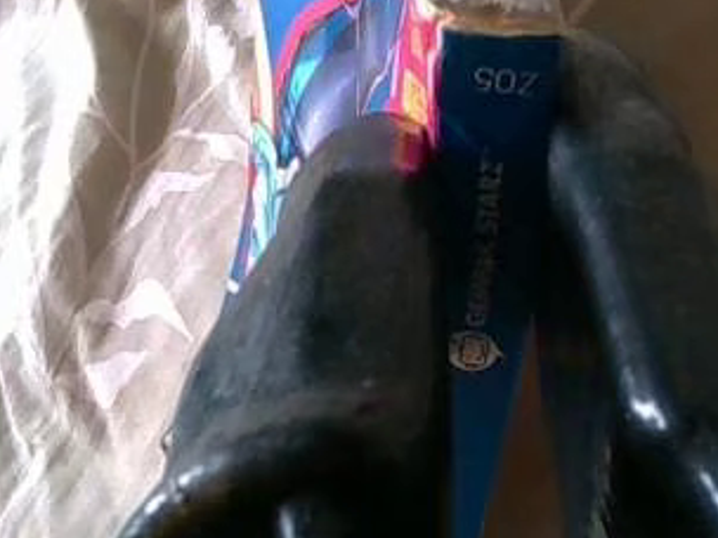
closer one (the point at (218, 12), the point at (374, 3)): point at (374, 3)
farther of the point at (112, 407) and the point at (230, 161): point at (112, 407)
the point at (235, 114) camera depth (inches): 11
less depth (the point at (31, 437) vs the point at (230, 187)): point at (230, 187)
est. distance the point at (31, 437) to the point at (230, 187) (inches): 5
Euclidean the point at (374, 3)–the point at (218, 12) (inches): 7
